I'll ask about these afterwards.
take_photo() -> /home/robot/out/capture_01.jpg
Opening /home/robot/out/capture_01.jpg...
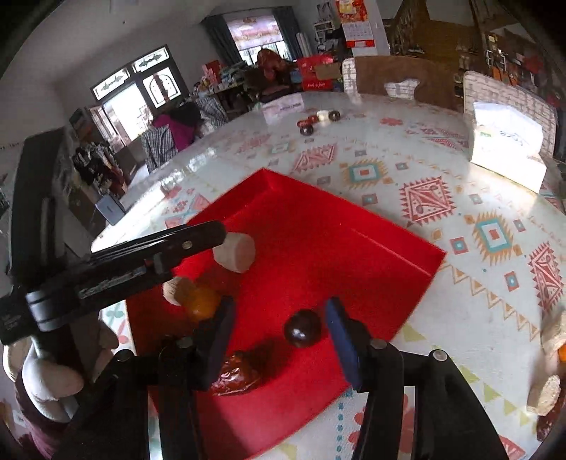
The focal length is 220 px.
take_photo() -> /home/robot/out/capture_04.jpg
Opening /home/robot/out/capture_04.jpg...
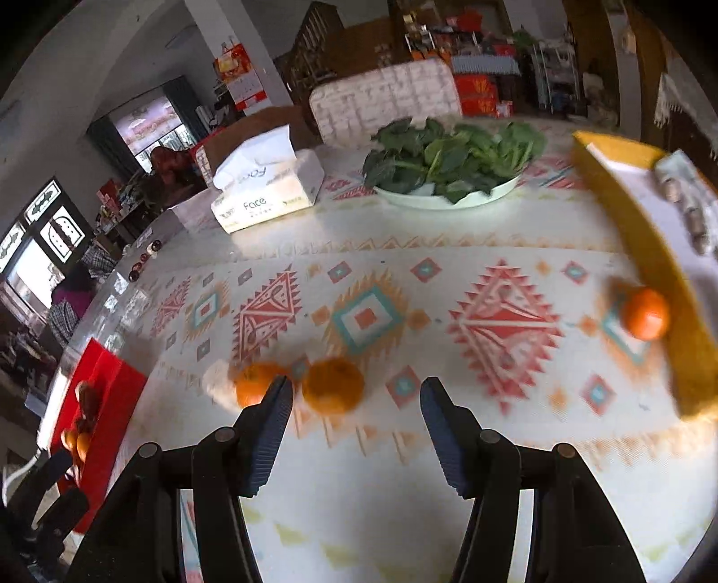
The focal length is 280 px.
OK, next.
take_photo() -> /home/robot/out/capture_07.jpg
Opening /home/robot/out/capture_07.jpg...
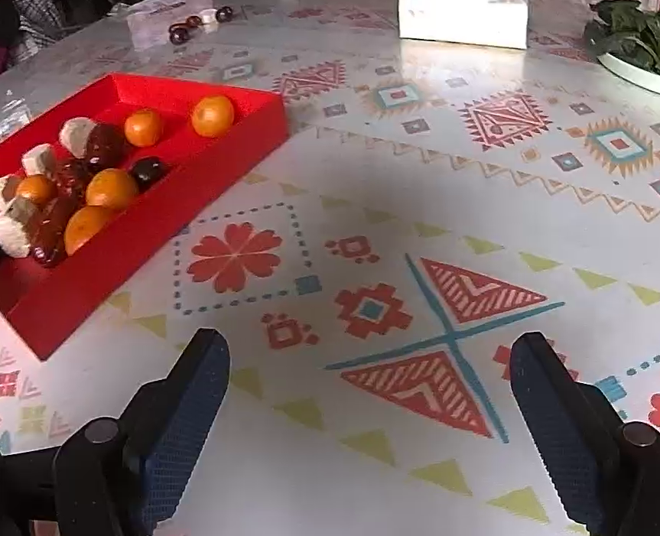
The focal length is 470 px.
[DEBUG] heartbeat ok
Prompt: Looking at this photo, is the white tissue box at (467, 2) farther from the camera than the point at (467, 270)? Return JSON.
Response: {"value": true}

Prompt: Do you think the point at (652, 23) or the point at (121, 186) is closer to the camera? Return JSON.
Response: {"value": "point at (121, 186)"}

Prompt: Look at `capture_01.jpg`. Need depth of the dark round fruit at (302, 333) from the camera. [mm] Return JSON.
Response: {"value_mm": 131}

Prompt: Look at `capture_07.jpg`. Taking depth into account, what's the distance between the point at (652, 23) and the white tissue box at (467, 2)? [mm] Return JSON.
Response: {"value_mm": 191}

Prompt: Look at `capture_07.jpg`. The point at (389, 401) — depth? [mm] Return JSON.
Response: {"value_mm": 182}

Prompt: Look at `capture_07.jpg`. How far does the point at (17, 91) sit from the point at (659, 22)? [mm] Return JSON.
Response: {"value_mm": 824}

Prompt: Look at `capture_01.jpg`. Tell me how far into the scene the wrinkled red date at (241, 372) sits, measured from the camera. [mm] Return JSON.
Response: {"value_mm": 121}

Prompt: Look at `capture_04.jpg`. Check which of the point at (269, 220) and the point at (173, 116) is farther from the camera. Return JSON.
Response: {"value": "point at (173, 116)"}

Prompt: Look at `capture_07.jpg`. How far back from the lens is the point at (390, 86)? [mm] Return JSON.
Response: {"value_mm": 380}

